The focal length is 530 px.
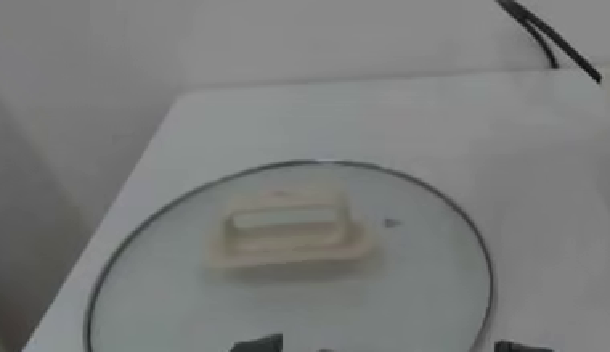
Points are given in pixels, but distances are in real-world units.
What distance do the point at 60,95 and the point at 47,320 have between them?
1.226 ft

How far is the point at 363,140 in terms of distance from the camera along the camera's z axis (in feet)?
1.73

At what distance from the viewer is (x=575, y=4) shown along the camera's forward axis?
0.58 meters

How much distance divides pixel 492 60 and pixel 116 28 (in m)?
0.43

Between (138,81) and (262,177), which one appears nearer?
(262,177)

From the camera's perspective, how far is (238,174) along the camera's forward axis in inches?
19.42

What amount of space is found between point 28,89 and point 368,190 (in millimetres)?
463

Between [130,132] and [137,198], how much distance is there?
0.764 ft

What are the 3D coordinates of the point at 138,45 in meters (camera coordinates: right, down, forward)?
(-0.188, -0.147, 0.642)

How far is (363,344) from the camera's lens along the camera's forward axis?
318mm

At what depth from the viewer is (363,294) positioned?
0.35 meters

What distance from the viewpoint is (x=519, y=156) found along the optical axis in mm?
471

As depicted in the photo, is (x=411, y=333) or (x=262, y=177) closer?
(x=411, y=333)

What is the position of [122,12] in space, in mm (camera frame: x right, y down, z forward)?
(-198, -179, 624)

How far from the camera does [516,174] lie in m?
0.45

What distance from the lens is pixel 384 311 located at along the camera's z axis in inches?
13.24

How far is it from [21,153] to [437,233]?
0.58 meters

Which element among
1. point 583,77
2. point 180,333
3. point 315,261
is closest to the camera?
point 180,333

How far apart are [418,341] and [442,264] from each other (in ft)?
0.23

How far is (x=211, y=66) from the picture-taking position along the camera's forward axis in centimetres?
64.9

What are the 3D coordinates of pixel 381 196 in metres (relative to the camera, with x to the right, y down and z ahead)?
(0.064, 0.018, 0.436)

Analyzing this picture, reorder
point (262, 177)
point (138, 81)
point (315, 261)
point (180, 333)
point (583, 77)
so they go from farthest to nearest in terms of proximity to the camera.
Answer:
point (138, 81), point (583, 77), point (262, 177), point (315, 261), point (180, 333)

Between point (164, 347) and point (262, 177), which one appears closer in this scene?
point (164, 347)
